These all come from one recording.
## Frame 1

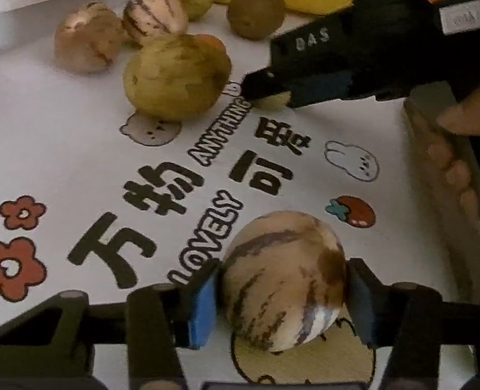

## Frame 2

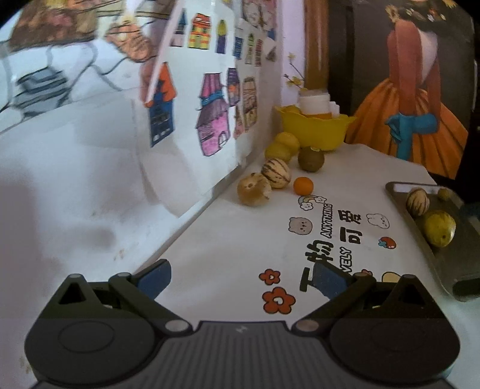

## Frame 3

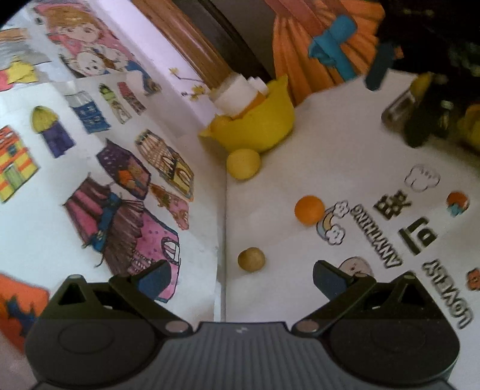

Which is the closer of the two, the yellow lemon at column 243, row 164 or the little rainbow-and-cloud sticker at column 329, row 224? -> The little rainbow-and-cloud sticker
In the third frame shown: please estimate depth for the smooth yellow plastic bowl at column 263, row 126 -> ~38.0 cm
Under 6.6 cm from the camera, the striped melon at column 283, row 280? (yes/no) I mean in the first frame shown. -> No
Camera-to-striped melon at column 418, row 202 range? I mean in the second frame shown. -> ~29.0 cm
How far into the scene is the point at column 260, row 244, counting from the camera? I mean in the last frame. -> ~26.5 cm
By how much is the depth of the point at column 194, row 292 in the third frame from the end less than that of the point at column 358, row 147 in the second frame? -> 48.8 cm
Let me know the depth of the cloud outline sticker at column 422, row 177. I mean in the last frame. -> ~17.9 cm
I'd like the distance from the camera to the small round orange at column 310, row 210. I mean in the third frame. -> ~22.8 cm
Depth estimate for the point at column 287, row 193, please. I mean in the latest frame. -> ~30.5 cm
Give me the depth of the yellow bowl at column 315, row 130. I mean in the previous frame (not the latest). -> ~48.6 cm
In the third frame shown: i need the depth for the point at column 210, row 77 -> ~47.7 cm
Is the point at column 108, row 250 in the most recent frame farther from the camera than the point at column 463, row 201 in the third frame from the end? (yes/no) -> No
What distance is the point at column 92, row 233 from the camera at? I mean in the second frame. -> ~15.0 cm
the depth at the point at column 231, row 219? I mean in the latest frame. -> ~34.0 cm
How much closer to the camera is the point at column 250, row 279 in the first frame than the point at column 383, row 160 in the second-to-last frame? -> 39.5 cm
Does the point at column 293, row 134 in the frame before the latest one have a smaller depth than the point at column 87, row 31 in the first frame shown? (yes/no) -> No
